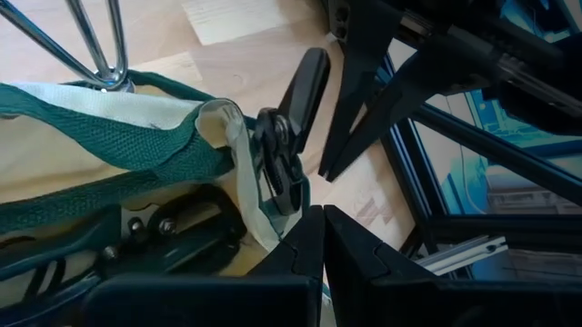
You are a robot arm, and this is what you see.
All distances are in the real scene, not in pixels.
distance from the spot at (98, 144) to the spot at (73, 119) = 1.2 centimeters
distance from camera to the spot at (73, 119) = 11.2 centimeters
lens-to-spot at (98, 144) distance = 11.6 centimeters
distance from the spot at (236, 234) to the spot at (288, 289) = 20.0 centimeters
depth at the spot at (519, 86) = 13.0 centimeters
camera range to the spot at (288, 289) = 3.5 centimeters
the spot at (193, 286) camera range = 3.5 centimeters
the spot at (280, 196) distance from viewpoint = 12.7 centimeters
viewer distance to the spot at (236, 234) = 22.6 centimeters
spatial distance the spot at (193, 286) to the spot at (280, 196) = 9.2 centimeters
